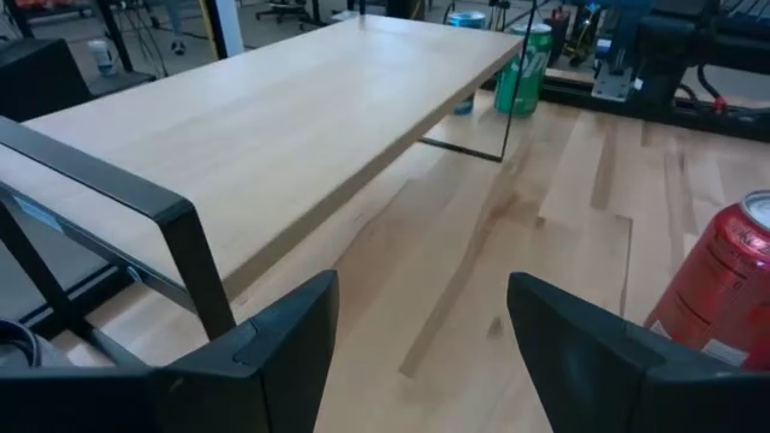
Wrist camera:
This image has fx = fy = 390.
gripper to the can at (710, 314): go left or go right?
right

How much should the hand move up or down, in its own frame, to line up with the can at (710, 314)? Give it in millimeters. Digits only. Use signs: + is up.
-71

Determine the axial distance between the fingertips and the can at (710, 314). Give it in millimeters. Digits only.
93

